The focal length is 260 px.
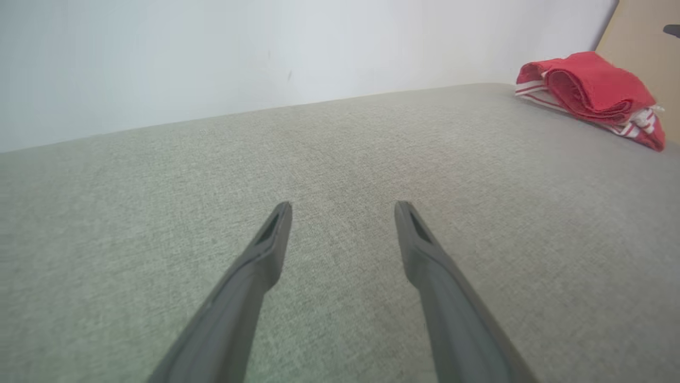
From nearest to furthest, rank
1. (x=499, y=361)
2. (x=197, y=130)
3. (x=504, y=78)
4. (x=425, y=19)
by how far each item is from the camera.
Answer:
(x=499, y=361)
(x=197, y=130)
(x=425, y=19)
(x=504, y=78)

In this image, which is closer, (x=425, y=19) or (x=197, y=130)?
(x=197, y=130)

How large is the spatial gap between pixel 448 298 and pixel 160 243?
131 mm

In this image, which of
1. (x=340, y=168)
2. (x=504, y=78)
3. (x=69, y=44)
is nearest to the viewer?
(x=340, y=168)

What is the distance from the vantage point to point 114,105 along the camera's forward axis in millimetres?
354

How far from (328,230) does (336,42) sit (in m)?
0.454

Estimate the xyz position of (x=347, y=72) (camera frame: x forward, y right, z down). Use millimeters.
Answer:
(513, 12, -263)

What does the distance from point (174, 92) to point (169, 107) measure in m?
0.025

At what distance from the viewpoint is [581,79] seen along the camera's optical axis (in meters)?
0.311

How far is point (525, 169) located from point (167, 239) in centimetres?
25.7

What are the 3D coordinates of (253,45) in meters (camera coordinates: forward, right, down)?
(0.407, -0.141, -0.254)

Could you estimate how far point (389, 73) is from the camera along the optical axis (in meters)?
0.564

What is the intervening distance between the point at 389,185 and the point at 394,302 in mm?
84

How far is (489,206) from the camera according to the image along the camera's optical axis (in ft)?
0.548

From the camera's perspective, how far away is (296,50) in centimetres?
44.3

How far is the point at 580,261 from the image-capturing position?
14.0 cm

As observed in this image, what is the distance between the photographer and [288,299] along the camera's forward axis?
0.359ft

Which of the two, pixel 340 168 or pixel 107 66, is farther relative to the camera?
pixel 107 66

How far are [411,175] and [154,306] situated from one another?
16.6cm

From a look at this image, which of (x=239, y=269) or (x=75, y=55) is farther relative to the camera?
(x=75, y=55)

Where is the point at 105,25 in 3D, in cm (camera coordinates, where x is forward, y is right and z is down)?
(30.6, -30.3, -22.8)

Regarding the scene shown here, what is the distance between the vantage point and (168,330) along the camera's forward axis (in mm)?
95

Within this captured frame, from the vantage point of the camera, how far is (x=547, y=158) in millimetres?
231
